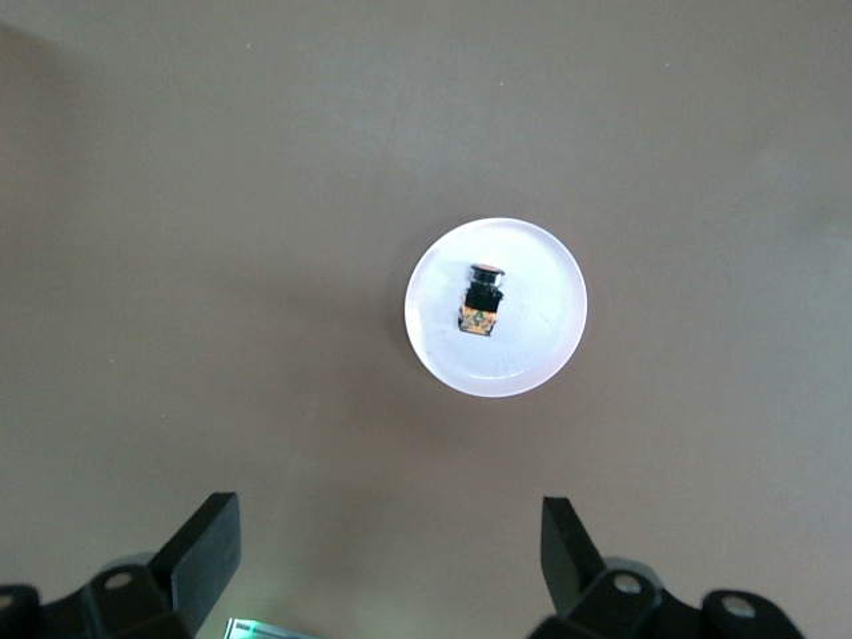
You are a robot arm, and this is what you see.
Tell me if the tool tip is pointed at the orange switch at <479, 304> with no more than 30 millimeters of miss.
nope

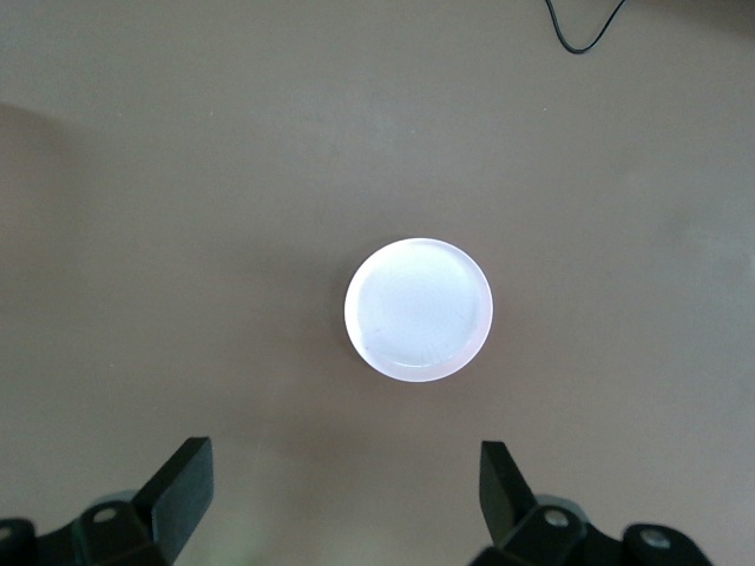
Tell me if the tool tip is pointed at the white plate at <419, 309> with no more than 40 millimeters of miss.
nope

